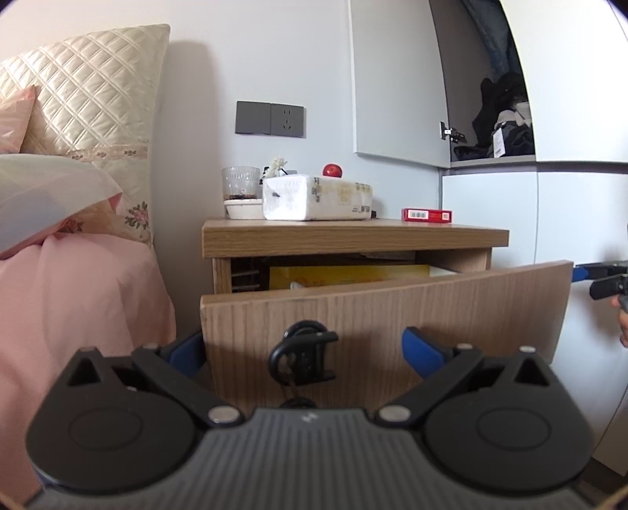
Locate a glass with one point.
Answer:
[240,184]

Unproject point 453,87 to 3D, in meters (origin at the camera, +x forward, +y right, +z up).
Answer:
(0.807, 0.503, 0.619)

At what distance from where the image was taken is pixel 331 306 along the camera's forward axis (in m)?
0.13

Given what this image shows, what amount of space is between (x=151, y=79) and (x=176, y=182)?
0.25m

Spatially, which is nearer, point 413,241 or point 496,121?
point 413,241

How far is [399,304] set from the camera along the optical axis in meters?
0.14

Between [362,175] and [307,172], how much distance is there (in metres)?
0.16

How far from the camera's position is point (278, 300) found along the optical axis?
0.393 feet

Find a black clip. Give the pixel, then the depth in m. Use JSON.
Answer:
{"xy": [304, 359], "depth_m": 0.117}

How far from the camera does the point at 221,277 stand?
25.7 centimetres

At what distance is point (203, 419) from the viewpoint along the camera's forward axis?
57 mm

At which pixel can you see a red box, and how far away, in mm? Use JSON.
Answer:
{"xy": [426, 215], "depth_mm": 477}

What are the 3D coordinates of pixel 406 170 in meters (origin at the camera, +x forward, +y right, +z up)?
(0.823, 0.289, 0.278)

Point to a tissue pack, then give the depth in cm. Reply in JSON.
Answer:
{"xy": [318, 198], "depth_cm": 34.9}

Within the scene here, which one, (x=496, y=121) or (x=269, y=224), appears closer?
(x=269, y=224)

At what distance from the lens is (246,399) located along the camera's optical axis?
4.81 inches

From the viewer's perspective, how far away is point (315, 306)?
12.4 cm

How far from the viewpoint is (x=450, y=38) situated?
0.77 metres

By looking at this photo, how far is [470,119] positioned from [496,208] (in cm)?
41.7

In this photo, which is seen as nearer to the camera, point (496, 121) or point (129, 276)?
point (129, 276)

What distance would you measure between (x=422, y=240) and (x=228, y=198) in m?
0.38
